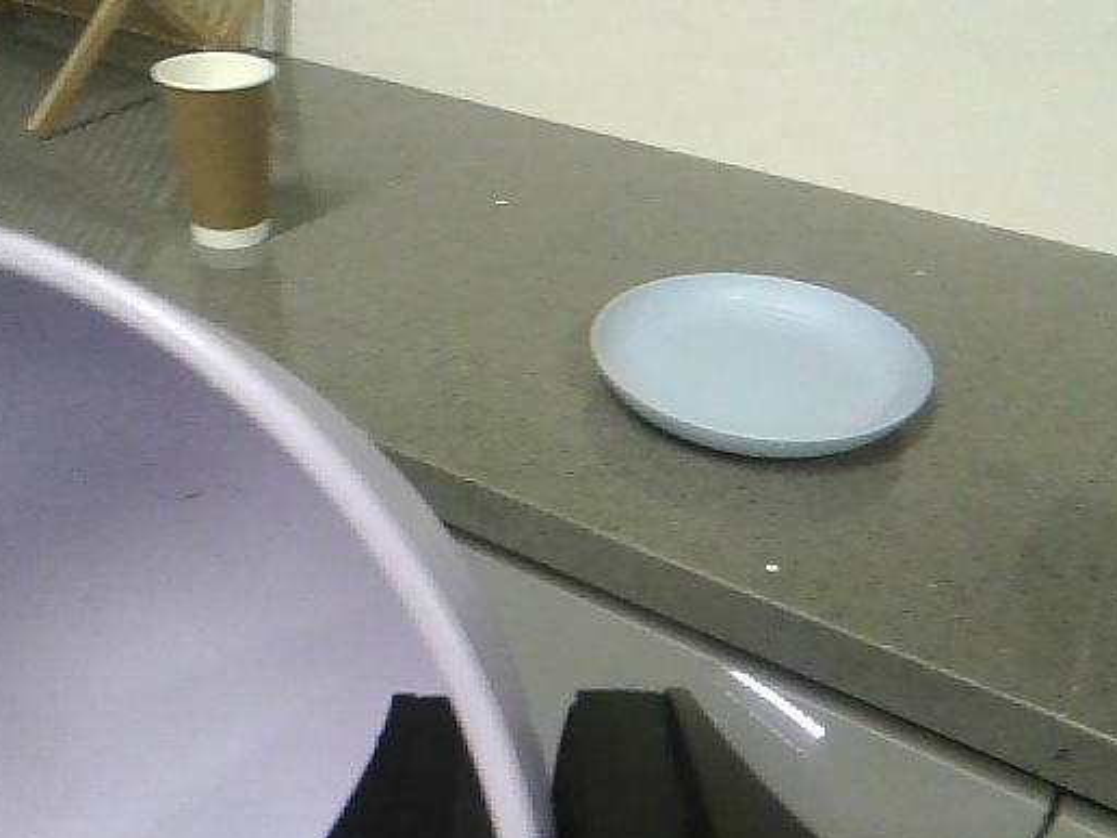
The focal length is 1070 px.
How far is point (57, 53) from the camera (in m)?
1.247
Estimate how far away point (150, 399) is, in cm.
13.7
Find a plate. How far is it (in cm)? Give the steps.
Location: (763, 367)
Edge pixels: (598, 364), (931, 364)
Apparent size = 931 − 598 = 333 px
Physical size ≈ 22.5 cm
Distance = focal length × physical size / apparent size = 1070 × 22.5 / 333 = 72.3 cm
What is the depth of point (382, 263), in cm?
86.3
